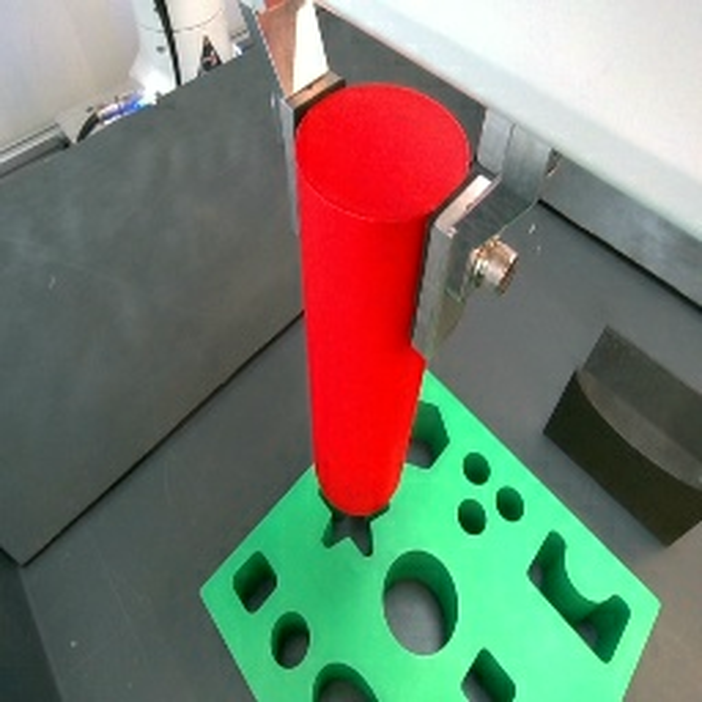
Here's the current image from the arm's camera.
**Question:** what is distance of point (x=220, y=113) to the camera
(in m) No need to be exact.
**Answer:** approx. 0.43 m

**Question:** Of point (x=113, y=138) and the tall bright red cylinder at (x=366, y=303), which lies nearer to the camera?
**Answer:** the tall bright red cylinder at (x=366, y=303)

**Question:** If I'm looking through this camera, how far away is point (x=308, y=514) in m? No need to be exact.
**Answer:** approx. 0.33 m

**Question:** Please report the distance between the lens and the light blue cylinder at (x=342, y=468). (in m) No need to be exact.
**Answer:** not in the image

